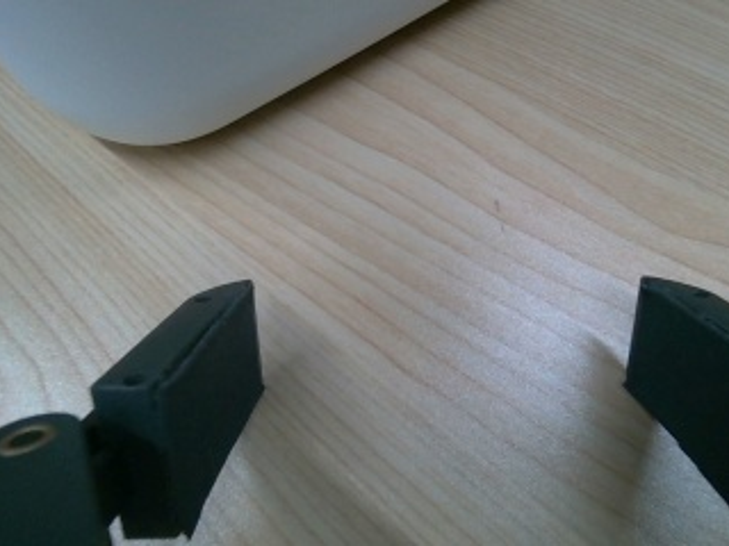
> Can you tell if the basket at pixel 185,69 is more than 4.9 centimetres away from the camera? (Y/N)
Y.
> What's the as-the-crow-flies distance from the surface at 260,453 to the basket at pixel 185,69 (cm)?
8.4 centimetres.
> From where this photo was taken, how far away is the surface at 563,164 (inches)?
5.1 inches.
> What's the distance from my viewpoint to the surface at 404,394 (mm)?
103 millimetres.
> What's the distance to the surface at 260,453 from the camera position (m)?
0.099 metres.
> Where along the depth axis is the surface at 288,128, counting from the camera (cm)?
14.2 centimetres.
